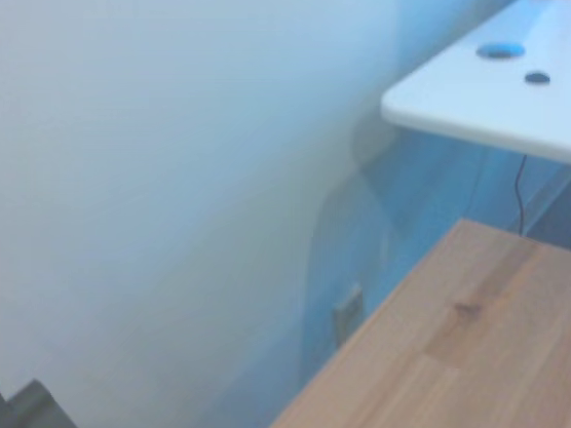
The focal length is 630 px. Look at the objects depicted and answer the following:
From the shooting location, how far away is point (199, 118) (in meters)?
0.605

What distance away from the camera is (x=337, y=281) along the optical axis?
0.894 metres

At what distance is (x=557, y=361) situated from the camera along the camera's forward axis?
0.460 metres

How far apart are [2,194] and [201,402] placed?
1.204ft

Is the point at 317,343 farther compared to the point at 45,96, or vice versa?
the point at 317,343

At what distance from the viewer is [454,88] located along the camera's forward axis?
2.251 feet

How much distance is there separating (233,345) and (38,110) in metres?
0.381

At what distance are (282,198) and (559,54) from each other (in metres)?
0.352

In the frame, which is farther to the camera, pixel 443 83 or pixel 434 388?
pixel 443 83

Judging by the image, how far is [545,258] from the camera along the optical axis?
1.797 ft

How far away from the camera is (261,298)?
76.8 centimetres

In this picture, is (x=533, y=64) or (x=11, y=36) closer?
(x=11, y=36)

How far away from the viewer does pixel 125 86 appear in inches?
20.94

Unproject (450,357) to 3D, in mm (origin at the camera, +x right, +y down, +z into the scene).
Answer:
(123, 107, 472)

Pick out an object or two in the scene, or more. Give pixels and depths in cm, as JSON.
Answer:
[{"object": "table", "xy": [465, 385], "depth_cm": 45.0}]

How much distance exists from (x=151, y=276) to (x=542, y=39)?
536 millimetres

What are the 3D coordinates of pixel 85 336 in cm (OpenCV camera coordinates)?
(-18.2, 11.2, 57.5)

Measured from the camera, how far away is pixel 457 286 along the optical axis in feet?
1.741
